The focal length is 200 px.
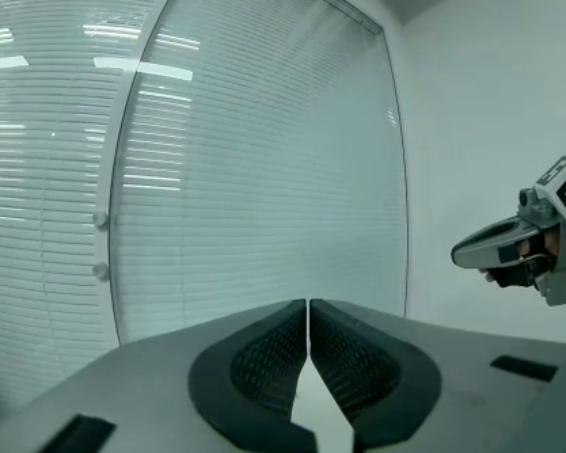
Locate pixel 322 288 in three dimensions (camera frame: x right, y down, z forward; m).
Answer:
(0.133, 0.216, 0.692)

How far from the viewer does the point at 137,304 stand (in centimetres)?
45.4

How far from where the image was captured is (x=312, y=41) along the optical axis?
0.637 metres

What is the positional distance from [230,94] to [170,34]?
0.277 meters

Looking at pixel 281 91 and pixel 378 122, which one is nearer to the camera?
pixel 281 91

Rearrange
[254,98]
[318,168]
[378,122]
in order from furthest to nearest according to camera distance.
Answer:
[378,122]
[318,168]
[254,98]

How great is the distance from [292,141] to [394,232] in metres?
0.628

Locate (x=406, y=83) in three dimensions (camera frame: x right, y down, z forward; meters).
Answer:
(0.724, -0.844, 0.902)

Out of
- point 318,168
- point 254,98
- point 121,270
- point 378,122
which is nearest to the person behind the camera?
point 121,270

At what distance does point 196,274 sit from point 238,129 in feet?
1.354

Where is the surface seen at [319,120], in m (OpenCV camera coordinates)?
(0.127, -0.383, 0.664)

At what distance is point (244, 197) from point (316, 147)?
310mm

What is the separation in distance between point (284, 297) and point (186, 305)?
281 millimetres

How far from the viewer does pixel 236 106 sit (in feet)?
1.752

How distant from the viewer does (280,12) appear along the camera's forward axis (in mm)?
564

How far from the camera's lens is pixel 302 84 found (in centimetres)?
62.4

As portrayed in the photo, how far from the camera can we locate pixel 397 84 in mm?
863

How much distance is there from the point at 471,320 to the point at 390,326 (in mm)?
989

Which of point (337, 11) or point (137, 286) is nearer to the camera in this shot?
point (137, 286)

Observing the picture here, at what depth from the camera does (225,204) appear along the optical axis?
0.544m

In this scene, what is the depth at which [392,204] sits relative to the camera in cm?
86.1

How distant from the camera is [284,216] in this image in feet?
2.035
